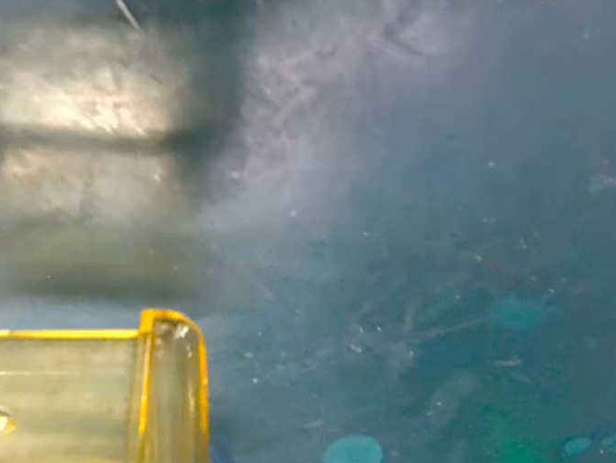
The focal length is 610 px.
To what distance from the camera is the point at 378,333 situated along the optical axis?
15.0 cm

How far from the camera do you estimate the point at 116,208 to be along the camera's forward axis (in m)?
0.117

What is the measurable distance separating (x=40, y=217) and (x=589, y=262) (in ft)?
0.374

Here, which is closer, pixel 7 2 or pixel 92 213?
pixel 7 2

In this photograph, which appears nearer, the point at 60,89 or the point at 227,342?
the point at 60,89

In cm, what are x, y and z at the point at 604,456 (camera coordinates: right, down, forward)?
(7.5, 5.5, 19.1)

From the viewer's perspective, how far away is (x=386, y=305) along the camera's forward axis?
0.475ft

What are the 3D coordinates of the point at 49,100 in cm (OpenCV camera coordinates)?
(-4.6, -2.2, 10.1)

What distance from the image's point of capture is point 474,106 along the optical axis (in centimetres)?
11.7

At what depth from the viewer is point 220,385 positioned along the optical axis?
154mm

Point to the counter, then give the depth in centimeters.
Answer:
[519, 13], 10.8 centimeters

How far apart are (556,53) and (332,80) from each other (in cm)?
3.7

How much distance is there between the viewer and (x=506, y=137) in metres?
0.123

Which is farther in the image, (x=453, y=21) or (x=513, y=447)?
(x=513, y=447)

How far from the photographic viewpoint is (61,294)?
12.9 centimetres

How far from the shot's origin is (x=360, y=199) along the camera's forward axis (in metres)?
0.126

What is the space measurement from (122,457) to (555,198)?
0.094m

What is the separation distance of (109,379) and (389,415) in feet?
0.287
